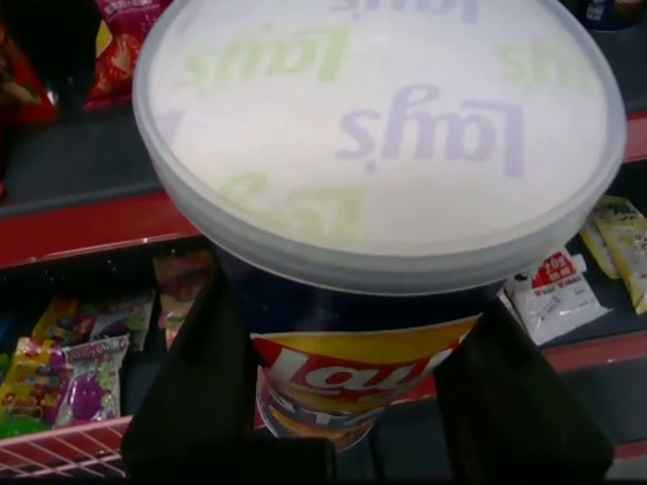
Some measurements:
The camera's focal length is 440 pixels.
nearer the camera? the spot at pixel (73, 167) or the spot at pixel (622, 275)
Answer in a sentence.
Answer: I'd say the spot at pixel (73, 167).
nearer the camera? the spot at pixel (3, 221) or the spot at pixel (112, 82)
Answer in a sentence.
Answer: I'd say the spot at pixel (3, 221).
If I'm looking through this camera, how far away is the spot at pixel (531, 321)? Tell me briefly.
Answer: 69.0 cm, roughly.
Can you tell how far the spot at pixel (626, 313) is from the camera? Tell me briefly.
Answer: Around 71.1 cm.
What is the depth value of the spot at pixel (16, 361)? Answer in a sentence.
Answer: The spot at pixel (16, 361) sits about 70.4 cm away.
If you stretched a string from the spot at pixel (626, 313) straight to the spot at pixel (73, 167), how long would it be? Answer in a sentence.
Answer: I'd say 80.1 cm.
